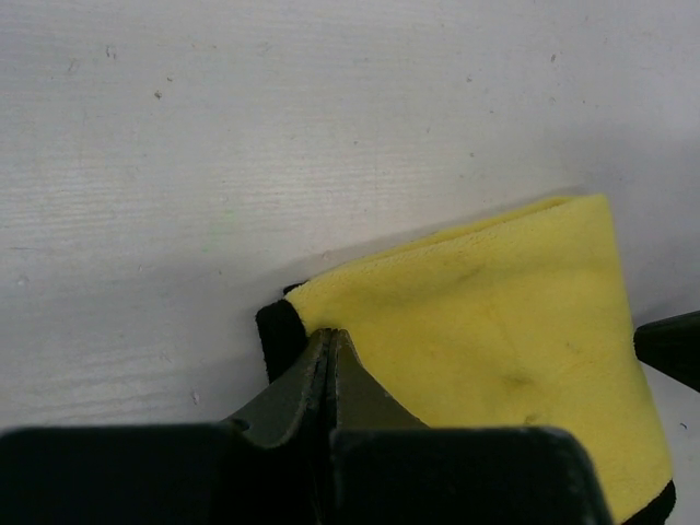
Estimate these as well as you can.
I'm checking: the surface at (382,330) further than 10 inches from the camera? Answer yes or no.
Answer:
No.
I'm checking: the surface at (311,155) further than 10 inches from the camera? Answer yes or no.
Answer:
No.
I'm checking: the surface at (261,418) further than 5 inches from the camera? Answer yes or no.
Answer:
No.
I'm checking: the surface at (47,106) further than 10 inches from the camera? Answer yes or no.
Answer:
No.
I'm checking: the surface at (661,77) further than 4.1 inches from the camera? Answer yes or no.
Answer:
Yes.
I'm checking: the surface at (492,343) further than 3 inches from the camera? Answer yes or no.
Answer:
Yes.
